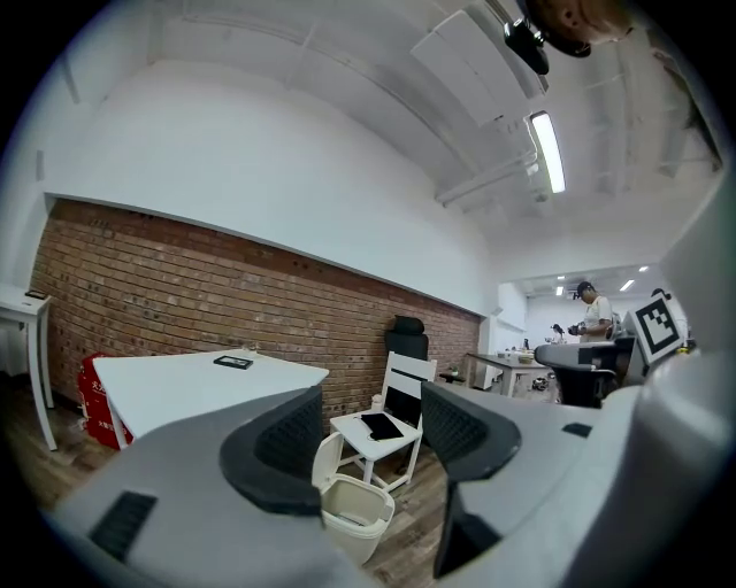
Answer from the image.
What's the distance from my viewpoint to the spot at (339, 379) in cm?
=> 126
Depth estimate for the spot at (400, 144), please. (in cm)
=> 162
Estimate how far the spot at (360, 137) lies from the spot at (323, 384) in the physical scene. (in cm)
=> 228
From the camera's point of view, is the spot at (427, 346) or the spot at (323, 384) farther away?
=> spot at (427, 346)
